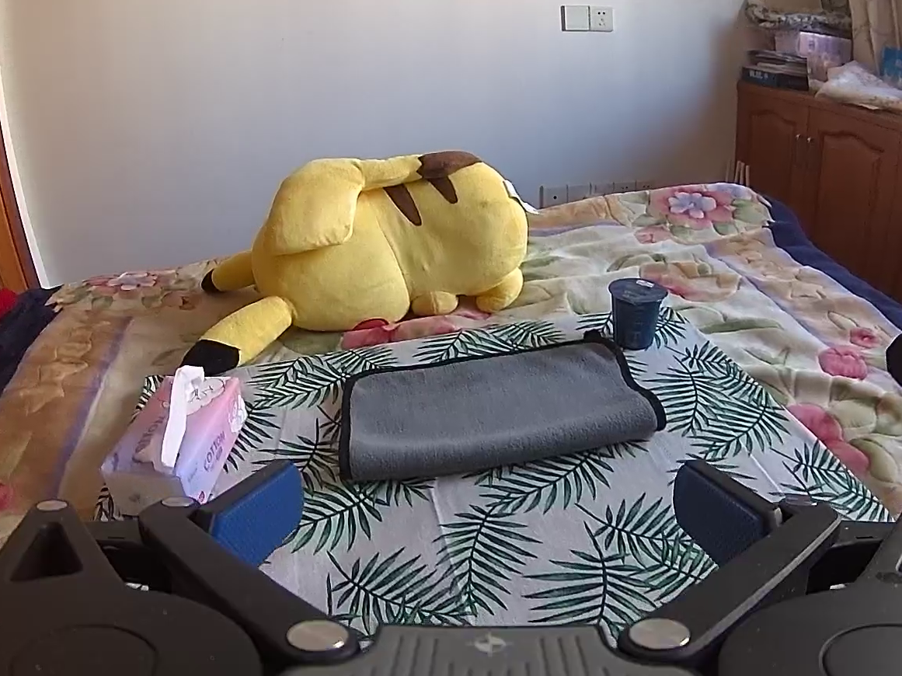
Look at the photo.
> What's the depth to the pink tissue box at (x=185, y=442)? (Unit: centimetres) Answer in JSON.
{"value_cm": 42.8}
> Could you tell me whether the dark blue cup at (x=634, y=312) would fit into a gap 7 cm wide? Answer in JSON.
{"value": true}
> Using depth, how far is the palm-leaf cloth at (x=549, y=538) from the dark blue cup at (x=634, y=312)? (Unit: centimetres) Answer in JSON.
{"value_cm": 29.9}
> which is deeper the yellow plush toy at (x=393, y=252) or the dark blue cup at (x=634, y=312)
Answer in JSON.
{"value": "yellow plush toy"}
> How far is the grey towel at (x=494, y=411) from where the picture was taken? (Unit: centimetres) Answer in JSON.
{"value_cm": 53.0}
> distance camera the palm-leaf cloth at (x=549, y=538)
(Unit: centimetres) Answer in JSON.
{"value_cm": 40.4}
